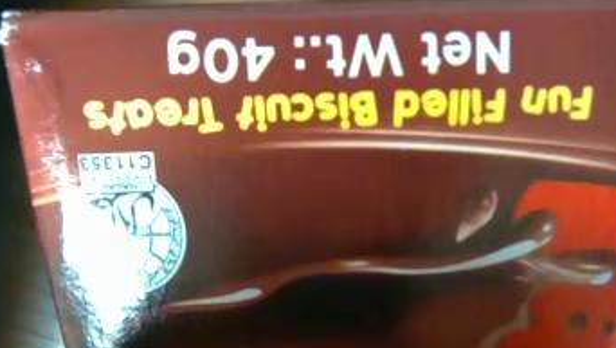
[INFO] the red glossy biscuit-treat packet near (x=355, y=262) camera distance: 2.2in.
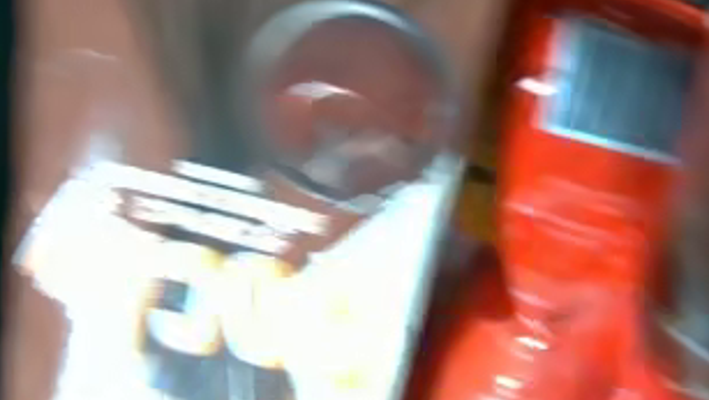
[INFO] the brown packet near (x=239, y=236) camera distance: 5.2in.
